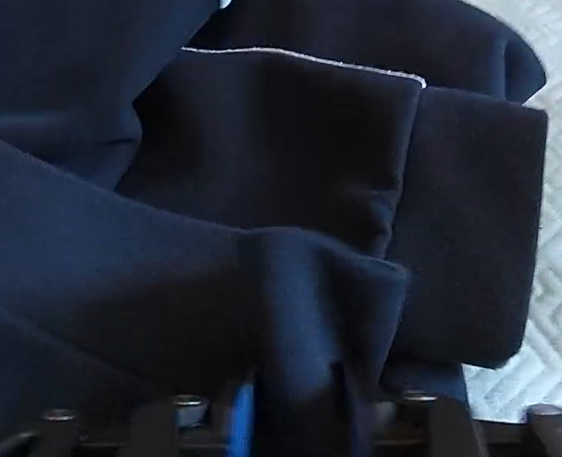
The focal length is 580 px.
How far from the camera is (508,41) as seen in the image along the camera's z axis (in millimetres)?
226

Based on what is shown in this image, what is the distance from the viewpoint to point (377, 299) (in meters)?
0.133

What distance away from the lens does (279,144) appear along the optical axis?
173 millimetres

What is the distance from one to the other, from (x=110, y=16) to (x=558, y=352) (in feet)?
0.700

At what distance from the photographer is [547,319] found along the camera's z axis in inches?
8.46

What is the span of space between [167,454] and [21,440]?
0.026 meters

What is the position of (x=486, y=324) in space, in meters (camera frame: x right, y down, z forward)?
(0.058, 0.027, 0.156)

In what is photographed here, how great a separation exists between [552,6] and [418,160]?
9.06 inches

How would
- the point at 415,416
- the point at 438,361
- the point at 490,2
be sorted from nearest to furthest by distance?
the point at 415,416 < the point at 438,361 < the point at 490,2

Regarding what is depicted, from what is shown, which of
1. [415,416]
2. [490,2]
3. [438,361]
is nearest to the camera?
[415,416]

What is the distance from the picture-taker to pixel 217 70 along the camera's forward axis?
0.179 m

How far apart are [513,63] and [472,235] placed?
0.106 meters

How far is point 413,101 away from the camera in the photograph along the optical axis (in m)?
0.166

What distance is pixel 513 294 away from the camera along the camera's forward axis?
15.7cm

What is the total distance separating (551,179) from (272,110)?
0.491 ft

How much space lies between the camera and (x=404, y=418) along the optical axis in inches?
3.57

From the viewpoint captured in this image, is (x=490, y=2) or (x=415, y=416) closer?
(x=415, y=416)

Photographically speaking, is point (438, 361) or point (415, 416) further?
point (438, 361)

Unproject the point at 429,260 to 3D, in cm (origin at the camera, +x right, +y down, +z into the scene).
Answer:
(4.2, 0.9, 16.0)

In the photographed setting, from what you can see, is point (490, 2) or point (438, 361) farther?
point (490, 2)

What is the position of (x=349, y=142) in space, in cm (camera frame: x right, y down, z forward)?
(2.0, -2.5, 16.7)

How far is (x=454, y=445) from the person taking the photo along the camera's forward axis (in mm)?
76

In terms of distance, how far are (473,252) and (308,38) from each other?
0.387ft
